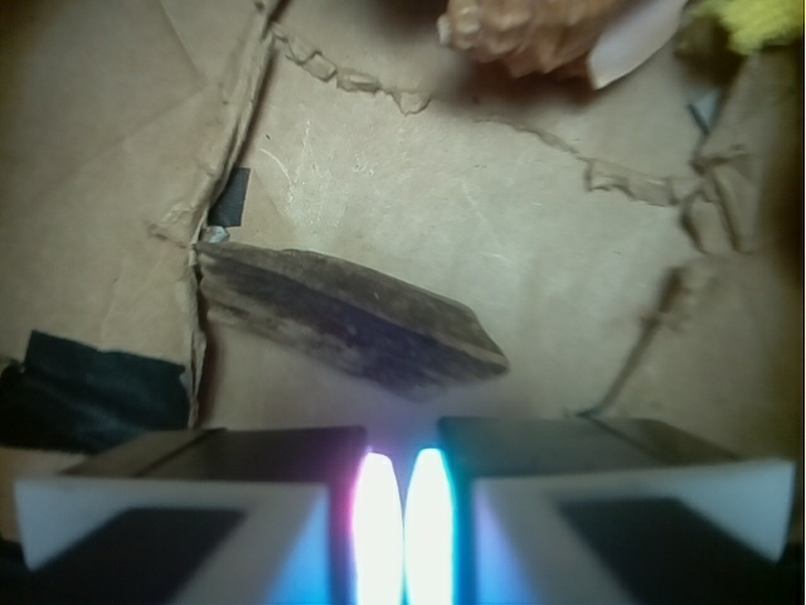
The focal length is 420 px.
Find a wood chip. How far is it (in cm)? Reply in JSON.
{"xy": [346, 316], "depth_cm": 9.3}
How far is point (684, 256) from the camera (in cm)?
9.3
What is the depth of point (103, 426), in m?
0.099
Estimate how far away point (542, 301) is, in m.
0.097
